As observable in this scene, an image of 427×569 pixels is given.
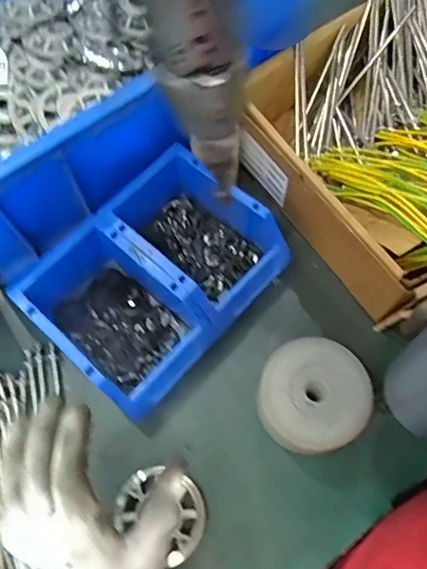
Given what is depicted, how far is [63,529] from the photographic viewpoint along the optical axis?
293 mm

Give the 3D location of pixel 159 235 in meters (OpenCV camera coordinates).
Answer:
(-0.056, -0.051, 0.516)

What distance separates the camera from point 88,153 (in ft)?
1.485

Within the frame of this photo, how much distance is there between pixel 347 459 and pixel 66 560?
24.8 cm

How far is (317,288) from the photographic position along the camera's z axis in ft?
1.631

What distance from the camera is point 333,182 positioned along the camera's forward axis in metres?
0.479

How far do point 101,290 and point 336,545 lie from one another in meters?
0.312

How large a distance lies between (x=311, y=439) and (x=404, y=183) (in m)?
0.236

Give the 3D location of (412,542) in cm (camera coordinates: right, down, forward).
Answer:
(11.5, 14.9, 28.7)

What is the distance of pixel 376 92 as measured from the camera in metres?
0.515

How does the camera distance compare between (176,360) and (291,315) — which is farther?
(291,315)

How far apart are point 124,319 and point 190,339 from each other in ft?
0.261

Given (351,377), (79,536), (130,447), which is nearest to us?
(79,536)

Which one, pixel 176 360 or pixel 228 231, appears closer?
pixel 176 360

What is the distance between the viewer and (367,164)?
0.473 metres

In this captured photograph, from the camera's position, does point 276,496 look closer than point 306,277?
Yes

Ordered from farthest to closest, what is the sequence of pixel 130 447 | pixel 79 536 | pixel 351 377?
pixel 130 447
pixel 351 377
pixel 79 536

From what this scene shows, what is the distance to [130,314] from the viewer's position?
0.485 metres

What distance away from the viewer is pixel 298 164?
1.446ft

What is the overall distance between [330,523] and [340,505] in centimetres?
1.7

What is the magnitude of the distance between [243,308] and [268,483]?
155 millimetres

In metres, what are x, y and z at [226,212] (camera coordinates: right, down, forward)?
(0.014, -0.075, 0.512)

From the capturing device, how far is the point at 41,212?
18.76 inches
